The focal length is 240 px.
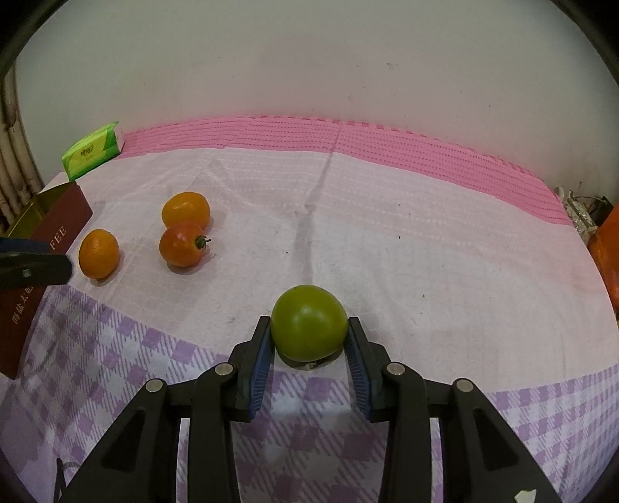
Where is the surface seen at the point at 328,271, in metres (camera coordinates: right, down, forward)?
(0.013, 0.006, 0.153)

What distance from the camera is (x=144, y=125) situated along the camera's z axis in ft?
1.29

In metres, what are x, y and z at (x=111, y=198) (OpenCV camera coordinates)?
(-0.247, -0.080, 0.216)

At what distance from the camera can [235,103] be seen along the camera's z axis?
1.177 ft

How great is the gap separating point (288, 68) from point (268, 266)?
1.181 ft

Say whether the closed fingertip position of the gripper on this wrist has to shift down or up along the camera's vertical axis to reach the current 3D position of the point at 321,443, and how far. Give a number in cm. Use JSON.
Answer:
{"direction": "down", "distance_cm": 4.6}

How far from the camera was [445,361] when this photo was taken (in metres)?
0.12

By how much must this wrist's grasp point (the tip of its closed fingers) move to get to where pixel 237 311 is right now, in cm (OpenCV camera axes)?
(-4.3, -0.8, 0.5)

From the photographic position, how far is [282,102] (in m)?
0.35

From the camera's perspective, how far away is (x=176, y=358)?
112 mm

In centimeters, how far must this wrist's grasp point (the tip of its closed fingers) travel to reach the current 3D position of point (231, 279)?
5.9

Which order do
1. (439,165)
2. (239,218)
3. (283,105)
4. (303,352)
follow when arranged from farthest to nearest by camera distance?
(283,105) → (439,165) → (239,218) → (303,352)

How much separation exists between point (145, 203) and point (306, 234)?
178 millimetres

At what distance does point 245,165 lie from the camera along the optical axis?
0.25 metres

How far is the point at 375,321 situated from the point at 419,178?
0.640 ft

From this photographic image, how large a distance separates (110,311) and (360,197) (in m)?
0.23

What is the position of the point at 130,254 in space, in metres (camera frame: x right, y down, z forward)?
(-0.149, -0.007, 0.159)

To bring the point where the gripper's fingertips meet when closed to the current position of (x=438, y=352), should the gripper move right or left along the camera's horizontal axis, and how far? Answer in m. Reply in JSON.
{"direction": "right", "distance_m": 0.076}

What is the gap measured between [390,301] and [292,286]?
2.42 inches

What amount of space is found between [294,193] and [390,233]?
91 millimetres

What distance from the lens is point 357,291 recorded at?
5.71 inches

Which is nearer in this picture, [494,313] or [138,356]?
[138,356]

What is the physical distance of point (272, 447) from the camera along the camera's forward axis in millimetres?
85

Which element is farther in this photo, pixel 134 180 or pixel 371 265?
pixel 134 180

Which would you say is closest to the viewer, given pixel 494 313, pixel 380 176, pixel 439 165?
pixel 494 313

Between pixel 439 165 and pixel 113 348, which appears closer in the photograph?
pixel 113 348

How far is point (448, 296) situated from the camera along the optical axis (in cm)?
14.4
